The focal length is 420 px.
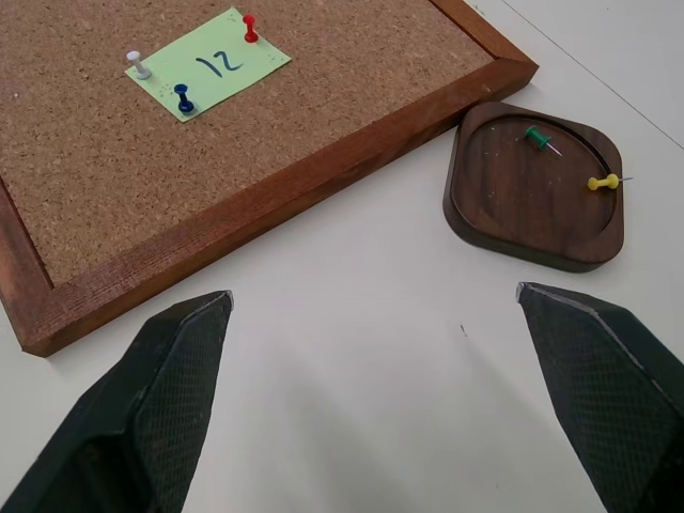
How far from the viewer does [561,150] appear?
0.214 meters

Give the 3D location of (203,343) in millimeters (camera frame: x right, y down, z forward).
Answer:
(-26, 17, 82)

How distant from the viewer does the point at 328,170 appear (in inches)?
7.66

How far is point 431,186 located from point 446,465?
0.128 metres

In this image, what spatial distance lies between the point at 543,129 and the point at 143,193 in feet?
0.670

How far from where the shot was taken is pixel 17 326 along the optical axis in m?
0.160

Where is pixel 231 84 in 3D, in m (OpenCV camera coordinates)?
(-0.054, -0.092, 0.221)

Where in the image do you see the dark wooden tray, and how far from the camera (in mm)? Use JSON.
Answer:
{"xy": [534, 204], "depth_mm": 200}

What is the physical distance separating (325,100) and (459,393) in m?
0.159

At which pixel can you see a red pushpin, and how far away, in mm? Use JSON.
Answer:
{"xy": [251, 26], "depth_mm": 226}

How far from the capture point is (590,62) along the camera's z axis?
268 millimetres

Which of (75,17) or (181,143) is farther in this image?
(75,17)

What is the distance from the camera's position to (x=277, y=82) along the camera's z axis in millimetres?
225

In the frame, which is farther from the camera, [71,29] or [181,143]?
[71,29]

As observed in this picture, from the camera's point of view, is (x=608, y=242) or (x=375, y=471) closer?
(x=375, y=471)

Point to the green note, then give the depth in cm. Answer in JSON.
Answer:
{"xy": [211, 72], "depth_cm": 22.4}

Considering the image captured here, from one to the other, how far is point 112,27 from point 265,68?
0.091 meters

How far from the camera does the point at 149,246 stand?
0.178 metres

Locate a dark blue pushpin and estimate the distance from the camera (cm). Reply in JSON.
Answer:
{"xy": [184, 98], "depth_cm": 20.7}

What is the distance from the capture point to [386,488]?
0.153m

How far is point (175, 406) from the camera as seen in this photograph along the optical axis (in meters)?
0.068
